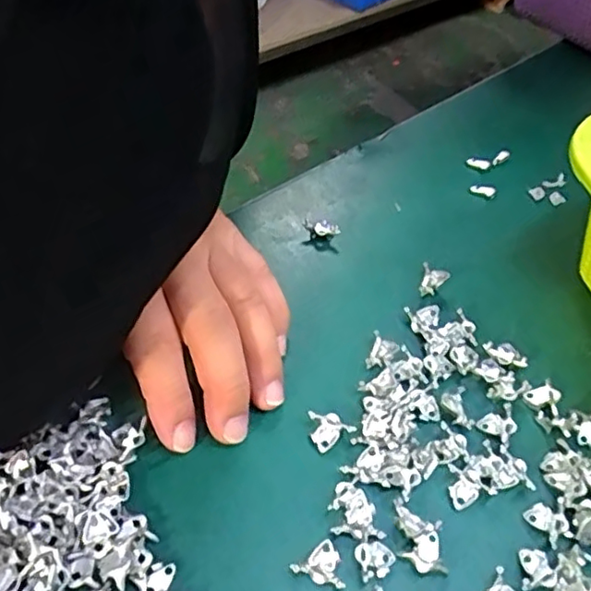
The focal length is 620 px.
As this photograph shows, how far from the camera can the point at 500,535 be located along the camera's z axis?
0.22 metres

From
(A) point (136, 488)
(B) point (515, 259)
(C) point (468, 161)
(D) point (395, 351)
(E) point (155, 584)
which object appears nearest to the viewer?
(E) point (155, 584)

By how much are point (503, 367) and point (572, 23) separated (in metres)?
0.27

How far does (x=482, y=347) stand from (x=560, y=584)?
9.4 cm

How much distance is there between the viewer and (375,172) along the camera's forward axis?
337mm

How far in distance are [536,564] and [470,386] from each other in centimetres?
7.0

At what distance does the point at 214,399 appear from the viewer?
0.23 meters

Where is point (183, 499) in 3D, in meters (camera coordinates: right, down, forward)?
(-0.041, 0.074, 0.225)

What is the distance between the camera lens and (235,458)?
23.6 cm

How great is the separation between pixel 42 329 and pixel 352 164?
0.646 ft

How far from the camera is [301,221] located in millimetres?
308

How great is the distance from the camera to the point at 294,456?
0.775 feet

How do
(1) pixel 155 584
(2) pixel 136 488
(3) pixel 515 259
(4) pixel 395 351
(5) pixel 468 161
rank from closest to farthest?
1. (1) pixel 155 584
2. (2) pixel 136 488
3. (4) pixel 395 351
4. (3) pixel 515 259
5. (5) pixel 468 161

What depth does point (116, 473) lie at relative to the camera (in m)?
0.23

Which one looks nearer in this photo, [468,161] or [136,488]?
[136,488]

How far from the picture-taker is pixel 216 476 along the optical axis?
232 millimetres

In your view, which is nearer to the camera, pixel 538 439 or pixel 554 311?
pixel 538 439

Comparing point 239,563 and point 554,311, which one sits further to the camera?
point 554,311

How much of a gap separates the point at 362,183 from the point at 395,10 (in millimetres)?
1444

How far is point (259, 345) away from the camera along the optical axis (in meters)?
0.24

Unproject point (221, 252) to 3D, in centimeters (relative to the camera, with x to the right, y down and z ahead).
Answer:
(-3.1, -1.8, 25.7)

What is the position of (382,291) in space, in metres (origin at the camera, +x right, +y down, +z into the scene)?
(0.041, -0.002, 0.292)

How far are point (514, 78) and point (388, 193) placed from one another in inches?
5.34
